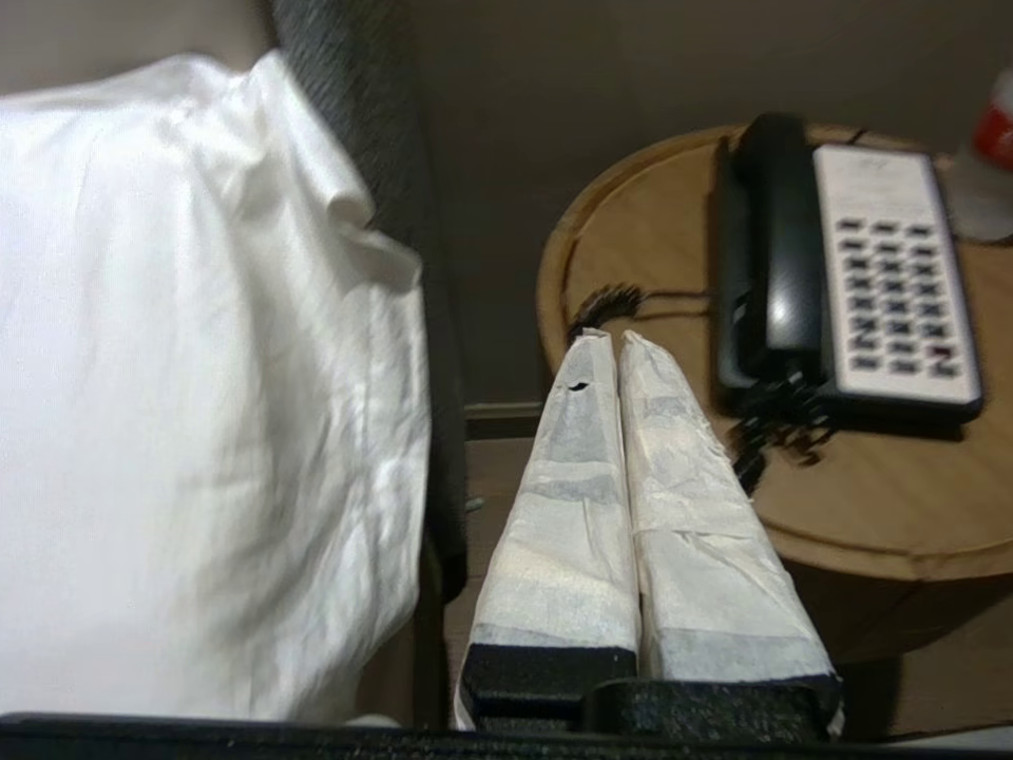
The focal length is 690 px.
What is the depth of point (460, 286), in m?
0.829
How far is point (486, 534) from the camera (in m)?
1.037
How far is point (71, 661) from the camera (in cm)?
26.6
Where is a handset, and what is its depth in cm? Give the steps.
Pixel: (781, 336)
Edges: (748, 250), (823, 248)
Apparent size = sqrt((823 - 748)^2 + (250 - 248)^2) = 75 px
Physical size: about 4.2 cm
Distance = focal length * physical size / apparent size = 690 * 4.2 / 75 = 38.6 cm
